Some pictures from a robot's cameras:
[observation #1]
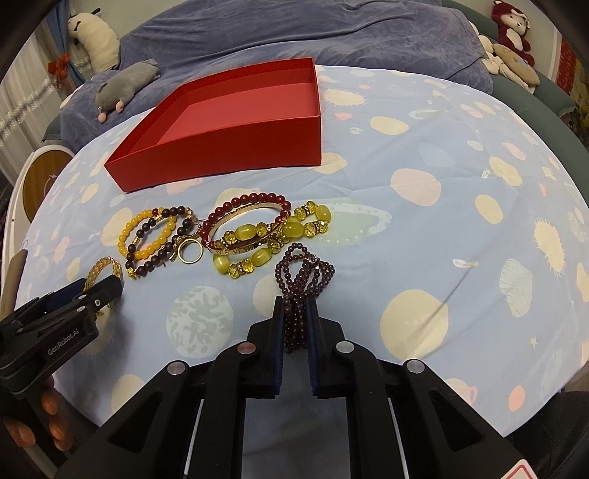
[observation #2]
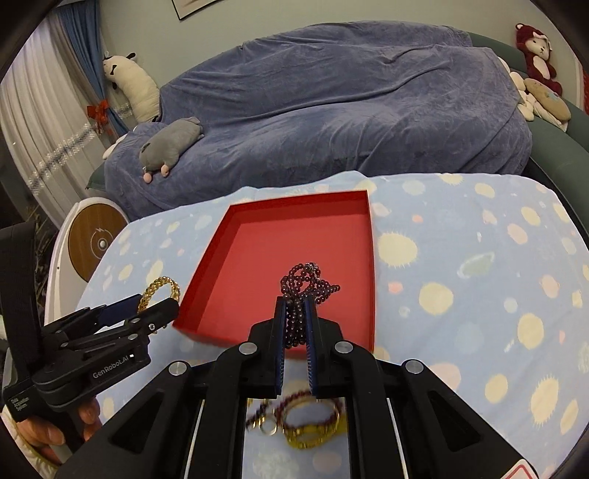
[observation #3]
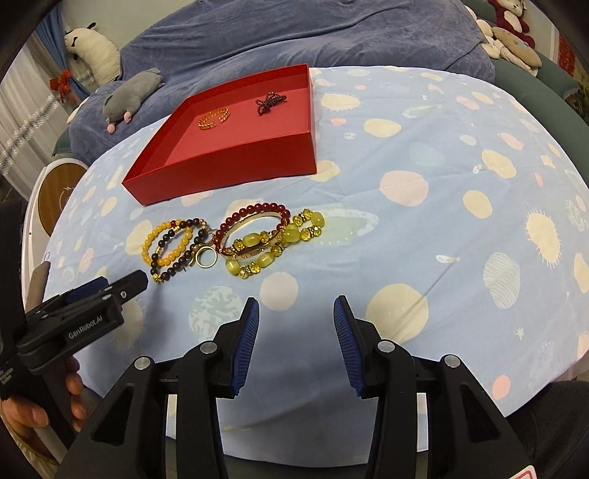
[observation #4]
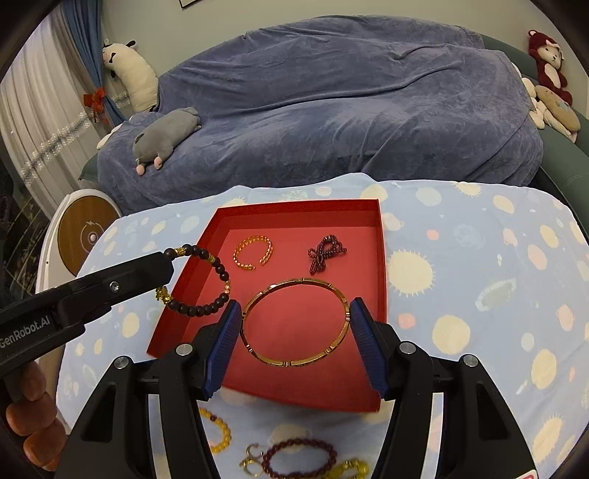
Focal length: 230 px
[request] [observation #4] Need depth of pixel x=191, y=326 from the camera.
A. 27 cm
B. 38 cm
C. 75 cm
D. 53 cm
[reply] A
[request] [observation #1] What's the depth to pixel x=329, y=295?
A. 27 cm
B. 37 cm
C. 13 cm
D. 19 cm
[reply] C
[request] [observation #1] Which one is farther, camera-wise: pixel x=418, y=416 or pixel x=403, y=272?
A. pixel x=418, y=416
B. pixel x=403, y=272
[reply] B
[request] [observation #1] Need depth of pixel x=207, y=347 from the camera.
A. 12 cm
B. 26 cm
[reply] A
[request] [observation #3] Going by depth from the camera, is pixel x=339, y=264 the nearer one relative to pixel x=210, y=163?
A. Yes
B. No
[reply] A
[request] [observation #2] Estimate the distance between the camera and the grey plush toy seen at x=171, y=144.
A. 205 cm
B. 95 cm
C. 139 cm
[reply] B
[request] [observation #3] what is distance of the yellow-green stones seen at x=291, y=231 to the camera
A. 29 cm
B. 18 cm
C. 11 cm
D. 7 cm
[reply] B
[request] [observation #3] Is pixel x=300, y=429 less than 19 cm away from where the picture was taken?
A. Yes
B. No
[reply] A
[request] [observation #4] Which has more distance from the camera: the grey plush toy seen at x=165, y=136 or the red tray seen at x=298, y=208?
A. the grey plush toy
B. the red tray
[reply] A
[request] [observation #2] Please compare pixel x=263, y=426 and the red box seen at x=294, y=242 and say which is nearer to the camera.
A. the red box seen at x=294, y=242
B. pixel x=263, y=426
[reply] B
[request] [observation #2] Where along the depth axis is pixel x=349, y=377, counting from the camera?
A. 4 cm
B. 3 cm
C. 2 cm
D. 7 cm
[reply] D
